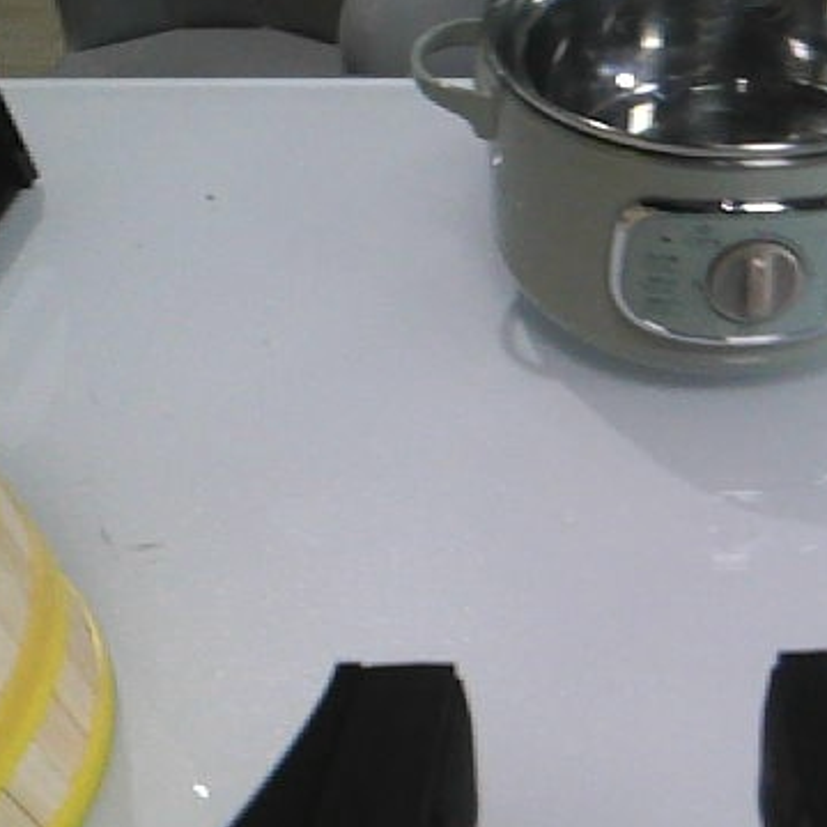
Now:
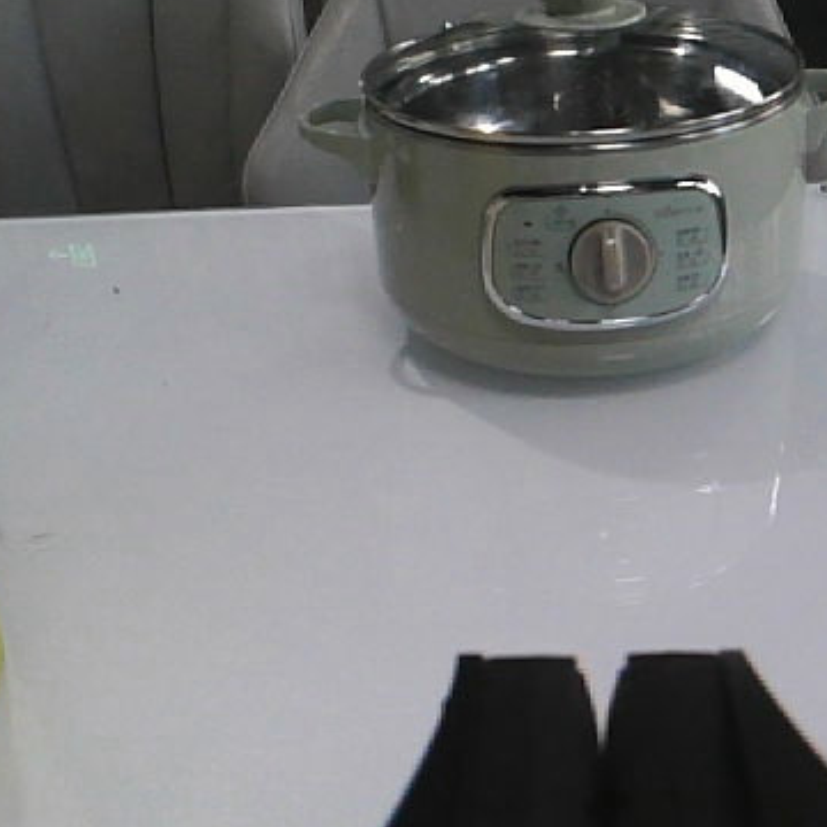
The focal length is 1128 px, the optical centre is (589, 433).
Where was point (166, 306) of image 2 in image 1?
[263, 222]
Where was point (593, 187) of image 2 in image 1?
[743, 205]
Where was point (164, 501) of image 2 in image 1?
[269, 506]
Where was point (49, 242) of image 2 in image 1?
[137, 114]
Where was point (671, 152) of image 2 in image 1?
out of view
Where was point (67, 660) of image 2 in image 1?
[181, 712]
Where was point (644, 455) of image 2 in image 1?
[771, 485]
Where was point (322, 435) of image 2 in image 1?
[430, 424]
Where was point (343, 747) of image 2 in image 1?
out of view
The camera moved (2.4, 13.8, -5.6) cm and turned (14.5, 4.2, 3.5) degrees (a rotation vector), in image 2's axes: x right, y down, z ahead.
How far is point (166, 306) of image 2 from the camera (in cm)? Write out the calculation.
In image 1: (263, 222)
Lens distortion: small
Without the rotation = (263, 222) rotated by (-14.5, -4.2, -3.5) degrees = (172, 531)
Disparity in y = 531 − 306 = 225 px
Pixels from centre = 531 − 433 = 98 px
Depth = (focal length × move down − pixels from centre × move ahead) / disparity = (1128 × 13.8 − 98 × (-5.6)) / 225 = (15566.4 − (-548.8)) / 225 = 16115.2 / 225 = 71.6 cm
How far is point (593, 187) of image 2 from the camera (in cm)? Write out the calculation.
In image 1: (743, 205)
Lens distortion: small
Without the rotation = (743, 205) rotated by (-14.5, -4.2, -3.5) degrees = (652, 488)
Disparity in y = 488 − 187 = 301 px
Pixels from centre = 488 − 433 = 55 px
Depth = (focal length × move down − pixels from centre × move ahead) / disparity = (1128 × 13.8 − 55 × (-5.6)) / 301 = (15566.4 − (-308)) / 301 = 15874.4 / 301 = 52.7 cm
